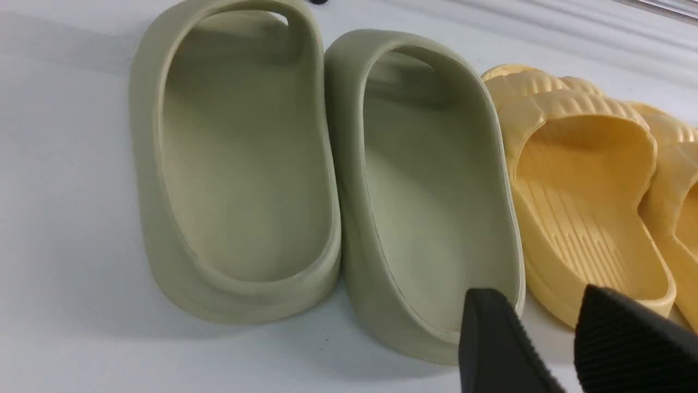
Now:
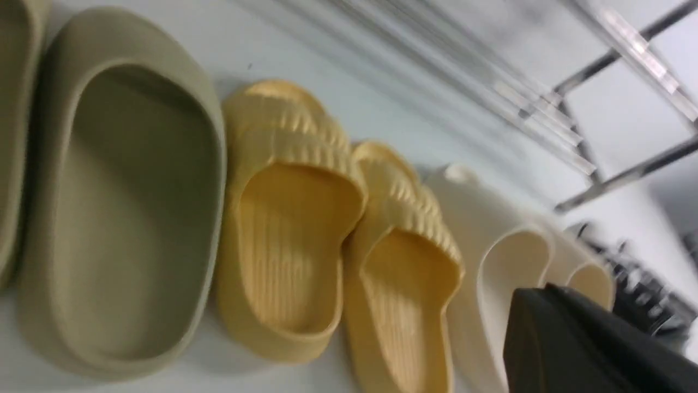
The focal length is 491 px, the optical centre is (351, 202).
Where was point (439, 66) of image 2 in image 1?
[650, 39]
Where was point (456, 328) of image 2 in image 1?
out of view
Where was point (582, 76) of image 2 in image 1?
out of view
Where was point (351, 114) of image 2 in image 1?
hidden
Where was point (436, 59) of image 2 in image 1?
[644, 32]
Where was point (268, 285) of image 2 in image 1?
[575, 256]
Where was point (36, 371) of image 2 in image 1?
[381, 352]
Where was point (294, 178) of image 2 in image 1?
[555, 153]
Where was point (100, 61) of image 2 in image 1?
[374, 47]
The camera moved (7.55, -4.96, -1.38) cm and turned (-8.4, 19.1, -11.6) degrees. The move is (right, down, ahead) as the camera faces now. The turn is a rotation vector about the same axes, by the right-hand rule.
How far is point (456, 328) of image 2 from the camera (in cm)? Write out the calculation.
In image 1: out of view, so can't triangulate
Depth ≈ 40.7 cm
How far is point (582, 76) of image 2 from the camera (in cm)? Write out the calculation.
In image 1: out of view, so can't triangulate
Depth ≈ 80.2 cm
